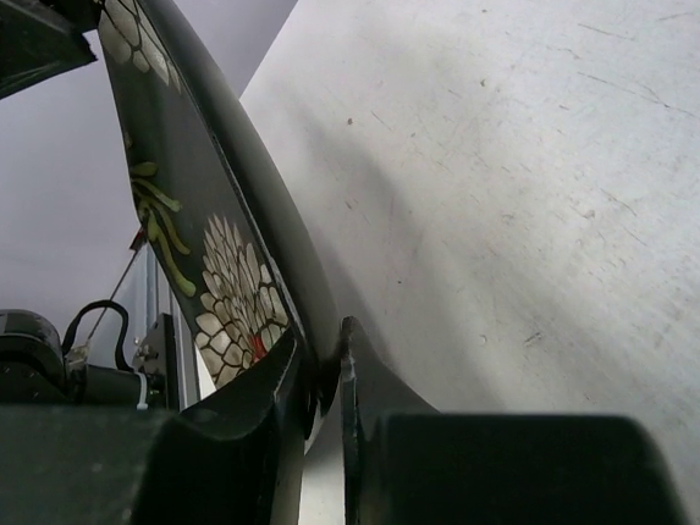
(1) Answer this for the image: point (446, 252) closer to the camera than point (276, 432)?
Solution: no
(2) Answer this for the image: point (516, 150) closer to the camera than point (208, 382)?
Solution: yes
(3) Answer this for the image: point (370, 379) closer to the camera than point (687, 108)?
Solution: yes
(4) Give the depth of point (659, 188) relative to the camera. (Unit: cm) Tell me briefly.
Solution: 14.4 cm from the camera.
